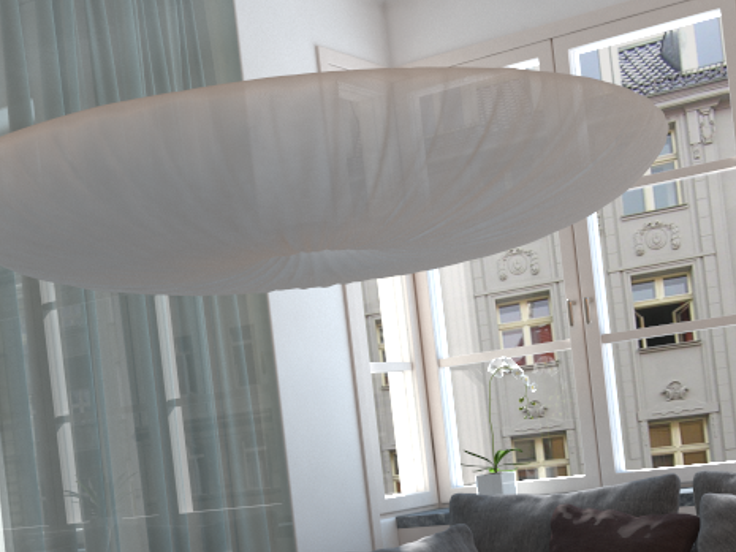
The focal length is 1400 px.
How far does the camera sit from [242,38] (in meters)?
4.81

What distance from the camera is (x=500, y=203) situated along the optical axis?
2.55m

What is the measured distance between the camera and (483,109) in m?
2.28

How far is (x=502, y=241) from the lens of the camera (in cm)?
285

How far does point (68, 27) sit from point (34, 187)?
186cm

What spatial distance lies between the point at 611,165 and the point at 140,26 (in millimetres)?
2179

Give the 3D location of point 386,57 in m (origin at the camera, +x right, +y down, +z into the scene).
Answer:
(0.08, -0.84, 5.59)

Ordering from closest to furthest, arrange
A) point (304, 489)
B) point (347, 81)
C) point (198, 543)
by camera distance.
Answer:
point (347, 81), point (198, 543), point (304, 489)

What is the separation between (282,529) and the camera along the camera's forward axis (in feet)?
14.9

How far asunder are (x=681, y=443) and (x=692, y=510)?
59576mm

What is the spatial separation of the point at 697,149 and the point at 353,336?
196 feet

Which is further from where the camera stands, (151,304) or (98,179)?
(151,304)

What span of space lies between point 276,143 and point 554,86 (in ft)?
1.55

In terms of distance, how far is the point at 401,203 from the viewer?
2.43m

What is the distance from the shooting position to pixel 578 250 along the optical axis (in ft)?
16.8

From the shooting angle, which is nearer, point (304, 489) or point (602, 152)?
point (602, 152)

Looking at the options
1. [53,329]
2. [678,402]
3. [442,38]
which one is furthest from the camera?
[678,402]

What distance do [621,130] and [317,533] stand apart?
2.53 meters

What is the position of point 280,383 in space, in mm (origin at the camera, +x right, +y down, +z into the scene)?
(-290, 359, 4665)

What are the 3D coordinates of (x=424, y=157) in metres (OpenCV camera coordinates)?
(0.09, -0.19, 2.31)

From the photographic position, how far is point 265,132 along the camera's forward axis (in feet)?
7.26

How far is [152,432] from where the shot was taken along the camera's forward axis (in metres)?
4.11

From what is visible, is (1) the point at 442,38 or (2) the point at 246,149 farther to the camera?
(1) the point at 442,38
